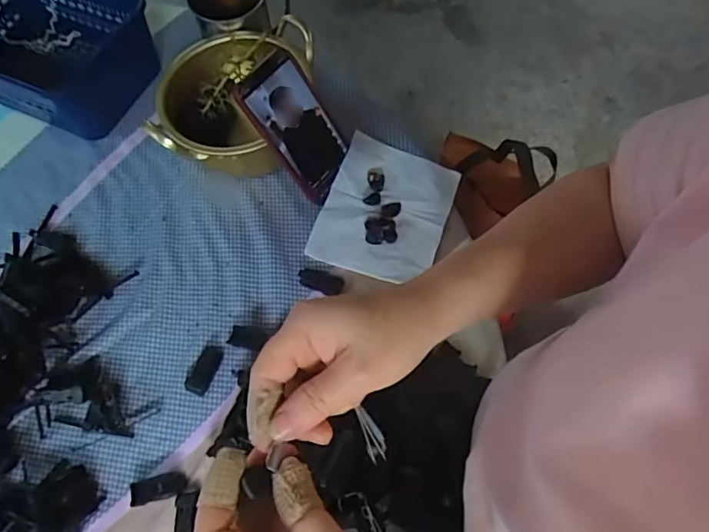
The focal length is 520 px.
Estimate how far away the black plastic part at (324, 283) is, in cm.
55.2
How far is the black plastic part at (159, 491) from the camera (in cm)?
47.7
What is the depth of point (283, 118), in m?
0.545
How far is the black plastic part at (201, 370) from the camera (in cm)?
51.9
